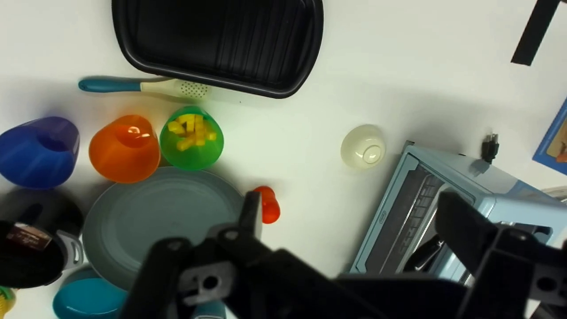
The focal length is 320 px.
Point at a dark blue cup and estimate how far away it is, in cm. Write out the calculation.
Location: (38, 155)
Edge pixels: (39, 118), (39, 188)
Size in pixels = 188 - 118 = 70 px
True size ≈ 8.3 cm
Depth = focal length * true size / size in pixels = 320 * 8.3 / 70 = 37.9 cm
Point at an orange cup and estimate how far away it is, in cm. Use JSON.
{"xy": [124, 159], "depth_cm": 43.9}
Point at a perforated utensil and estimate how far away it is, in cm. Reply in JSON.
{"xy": [115, 85], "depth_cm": 41.4}
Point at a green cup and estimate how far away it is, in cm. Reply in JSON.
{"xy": [194, 156], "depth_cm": 44.4}
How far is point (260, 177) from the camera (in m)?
0.545
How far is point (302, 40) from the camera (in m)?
0.461
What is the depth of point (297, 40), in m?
0.458
